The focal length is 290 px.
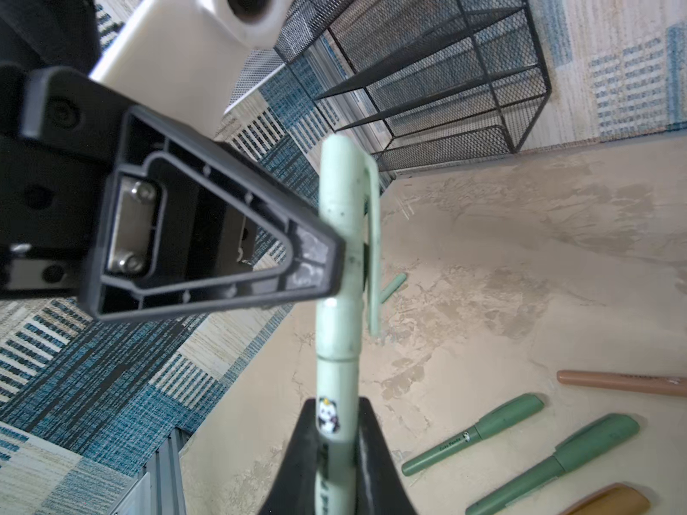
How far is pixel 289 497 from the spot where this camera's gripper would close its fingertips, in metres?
0.036

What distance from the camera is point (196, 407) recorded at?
59.6 centimetres

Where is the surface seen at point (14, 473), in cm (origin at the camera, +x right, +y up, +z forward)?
(-52.4, -32.3, 45.2)

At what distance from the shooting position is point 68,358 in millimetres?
475

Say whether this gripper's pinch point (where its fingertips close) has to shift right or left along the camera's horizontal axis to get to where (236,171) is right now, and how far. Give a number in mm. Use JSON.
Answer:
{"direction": "left", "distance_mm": 27}

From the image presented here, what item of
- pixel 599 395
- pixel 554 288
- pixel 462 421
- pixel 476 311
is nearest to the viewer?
pixel 599 395

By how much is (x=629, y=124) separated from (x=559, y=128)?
3.14 inches

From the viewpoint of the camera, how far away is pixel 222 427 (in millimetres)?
490

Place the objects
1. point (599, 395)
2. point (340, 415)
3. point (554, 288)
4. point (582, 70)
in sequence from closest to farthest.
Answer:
point (340, 415) → point (599, 395) → point (554, 288) → point (582, 70)

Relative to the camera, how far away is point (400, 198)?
649 millimetres

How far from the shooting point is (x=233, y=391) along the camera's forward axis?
1.780 ft

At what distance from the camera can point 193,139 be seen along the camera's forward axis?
0.274 feet

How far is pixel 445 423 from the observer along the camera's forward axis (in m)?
0.292

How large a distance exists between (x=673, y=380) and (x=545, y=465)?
10.5 cm

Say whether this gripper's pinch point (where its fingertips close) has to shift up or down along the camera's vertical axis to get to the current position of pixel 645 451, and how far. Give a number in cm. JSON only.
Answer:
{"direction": "down", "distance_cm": 7.5}

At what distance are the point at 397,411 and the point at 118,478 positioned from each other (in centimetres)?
56.6

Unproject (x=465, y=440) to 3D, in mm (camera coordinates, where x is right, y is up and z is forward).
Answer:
(109, -153, 264)

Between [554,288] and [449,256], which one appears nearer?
[554,288]

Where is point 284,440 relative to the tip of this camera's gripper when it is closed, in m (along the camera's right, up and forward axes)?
(-0.078, -0.183, 0.301)

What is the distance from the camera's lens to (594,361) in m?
0.256

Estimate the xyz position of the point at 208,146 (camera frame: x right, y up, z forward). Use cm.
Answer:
(-4.0, 3.1, 8.6)

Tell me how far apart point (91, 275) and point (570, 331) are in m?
0.357

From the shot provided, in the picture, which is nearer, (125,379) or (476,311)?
(476,311)

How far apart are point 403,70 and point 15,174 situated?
606 millimetres

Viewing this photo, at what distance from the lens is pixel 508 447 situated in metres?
0.251

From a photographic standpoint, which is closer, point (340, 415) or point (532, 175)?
point (340, 415)

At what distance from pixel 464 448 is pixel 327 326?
0.268 meters
